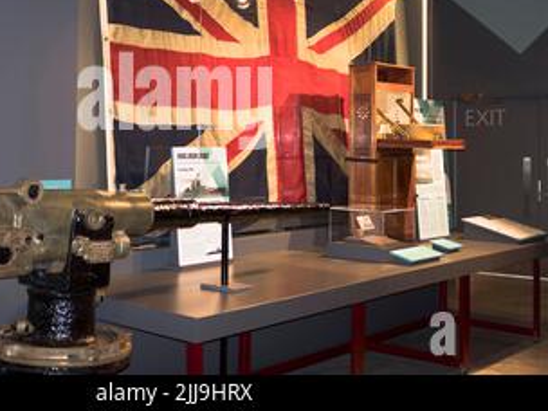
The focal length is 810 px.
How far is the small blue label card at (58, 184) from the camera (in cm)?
298.2
